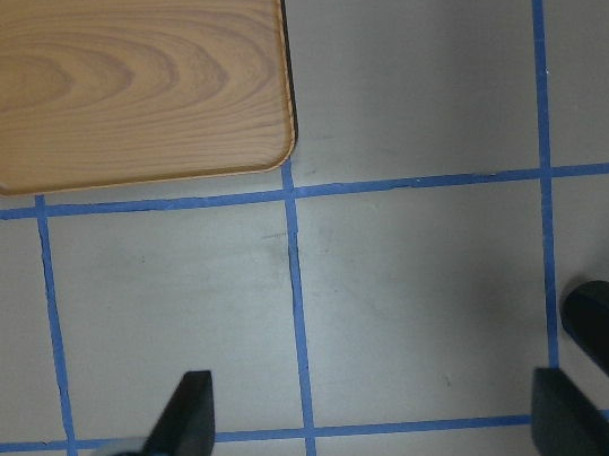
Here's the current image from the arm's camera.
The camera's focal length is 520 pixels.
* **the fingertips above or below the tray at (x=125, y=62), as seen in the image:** Below
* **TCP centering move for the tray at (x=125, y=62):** Left by 20 centimeters / up by 15 centimeters
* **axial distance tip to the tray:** 35 centimeters
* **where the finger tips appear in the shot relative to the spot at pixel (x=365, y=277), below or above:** Below
